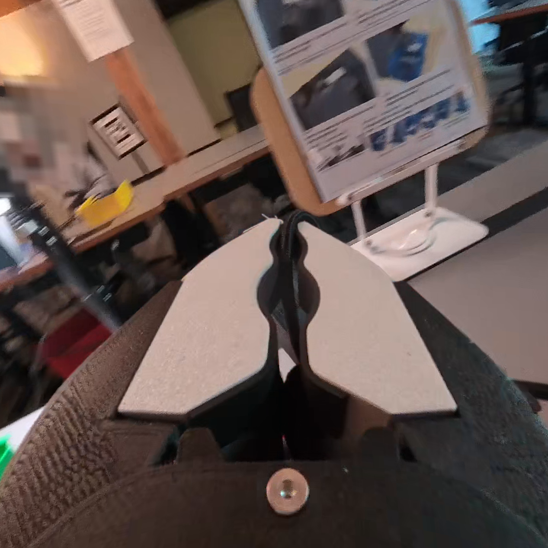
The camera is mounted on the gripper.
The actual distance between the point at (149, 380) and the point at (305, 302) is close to 0.048 m.
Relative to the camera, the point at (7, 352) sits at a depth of 2.193 m.
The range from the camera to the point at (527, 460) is 0.056 m.
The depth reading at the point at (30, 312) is 2.725 m.
